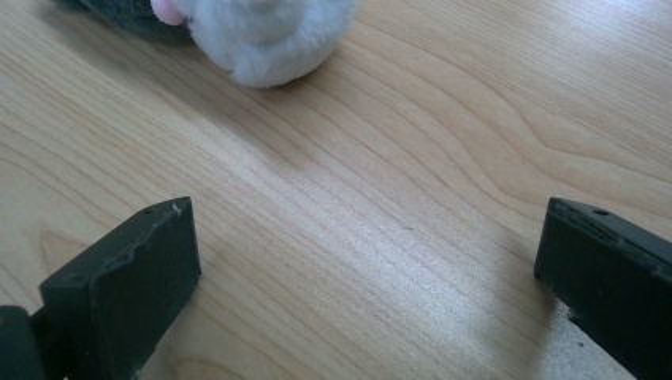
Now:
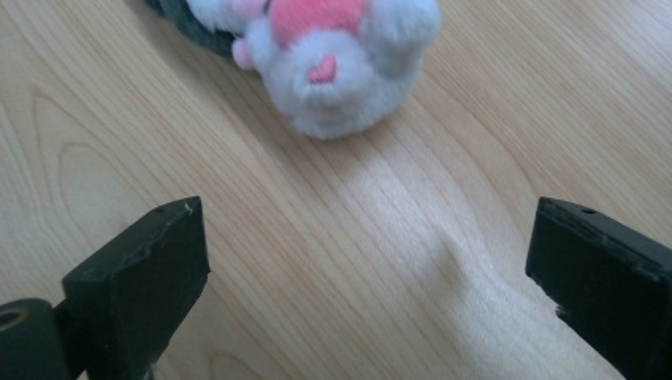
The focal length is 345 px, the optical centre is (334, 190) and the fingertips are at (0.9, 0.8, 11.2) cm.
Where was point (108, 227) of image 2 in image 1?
[25, 240]
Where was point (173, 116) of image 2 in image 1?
[101, 109]
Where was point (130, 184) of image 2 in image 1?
[53, 186]
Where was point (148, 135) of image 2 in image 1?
[72, 133]
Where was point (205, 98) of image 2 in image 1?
[136, 87]
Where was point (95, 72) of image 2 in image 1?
[6, 84]
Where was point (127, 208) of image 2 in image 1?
[50, 212]
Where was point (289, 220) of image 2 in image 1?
[250, 185]
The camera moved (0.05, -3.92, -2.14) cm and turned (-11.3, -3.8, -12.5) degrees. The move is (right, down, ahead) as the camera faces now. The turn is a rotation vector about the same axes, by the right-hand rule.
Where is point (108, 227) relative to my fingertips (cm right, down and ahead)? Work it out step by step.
In image 1: (25, 240)
Lens distortion: small
Without the rotation = (25, 240) rotated by (11.3, 3.8, 12.5) degrees = (65, 109)
Shift in y = 109 - 227 = -118 px
Pixels from centre = 109 - 190 = -81 px
Depth = (focal length * move down - pixels from centre * move ahead) / shift = (345 * (-3.92) - (-81) * (-2.14)) / (-118) = (-1352.4 - 173.34) / (-118) = -1525.74 / (-118) = 12.9 cm
Right of the camera = (x - centre x) * depth / focal length = (108 - 334) * 12.9 / 345 = -8.5 cm
Down from the camera = (y - centre y) * depth / focal length = (227 - 190) * 12.9 / 345 = 1.4 cm
From the fingertips = (right, down, depth) - fingertips = (-8.5, 1.4, 12.9) - (0.9, 0.8, 11.2) = (-9.4, 0.6, 1.7) cm
If I closed now, would that point be between the fingertips? no
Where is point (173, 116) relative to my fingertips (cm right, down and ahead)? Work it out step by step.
In image 1: (101, 109)
Lens distortion: small
Without the rotation = (101, 109) rotated by (11.3, 3.8, 12.5) degrees = (146, -12)
Shift in y = -12 - 116 = -128 px
Pixels from centre = -12 - 190 = -202 px
Depth = (focal length * move down - pixels from centre * move ahead) / shift = (345 * (-3.92) - (-202) * (-2.14)) / (-128) = (-1352.4 - 432.28) / (-128) = -1784.68 / (-128) = 13.9 cm
Right of the camera = (x - centre x) * depth / focal length = (173 - 334) * 13.9 / 345 = -6.5 cm
Down from the camera = (y - centre y) * depth / focal length = (116 - 190) * 13.9 / 345 = -3.0 cm
From the fingertips = (right, down, depth) - fingertips = (-6.5, -3.0, 13.9) - (0.9, 0.8, 11.2) = (-7.4, -3.8, 2.7) cm
If I closed now, would that point be between the fingertips? no
